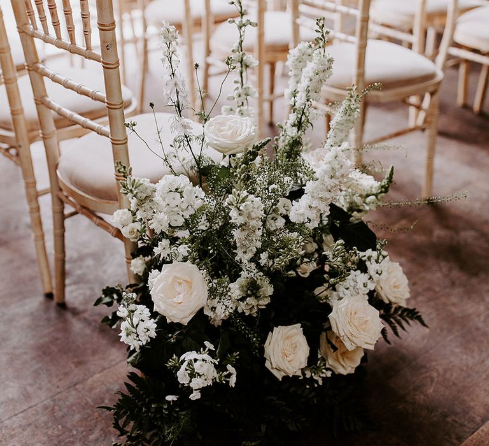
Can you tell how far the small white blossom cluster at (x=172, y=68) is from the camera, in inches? 67.6
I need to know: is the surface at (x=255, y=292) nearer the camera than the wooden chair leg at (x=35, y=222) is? yes
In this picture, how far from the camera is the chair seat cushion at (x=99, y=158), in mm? 2010
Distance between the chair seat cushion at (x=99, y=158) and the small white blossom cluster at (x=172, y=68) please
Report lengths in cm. 37.6
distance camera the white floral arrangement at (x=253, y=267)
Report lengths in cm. 179.4
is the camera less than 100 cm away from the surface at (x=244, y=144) no
